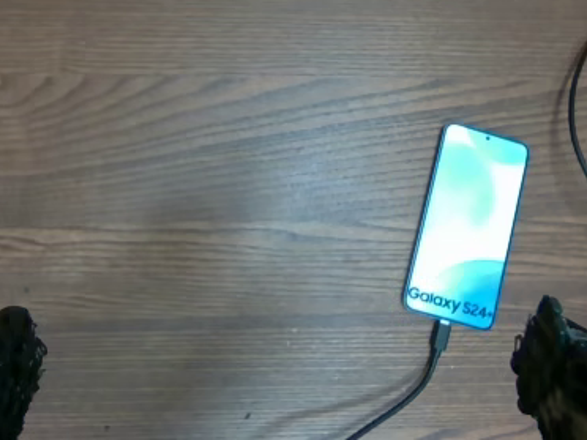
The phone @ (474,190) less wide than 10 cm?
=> Yep
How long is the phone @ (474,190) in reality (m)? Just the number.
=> 0.156
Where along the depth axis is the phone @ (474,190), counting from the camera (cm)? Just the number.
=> 42.2
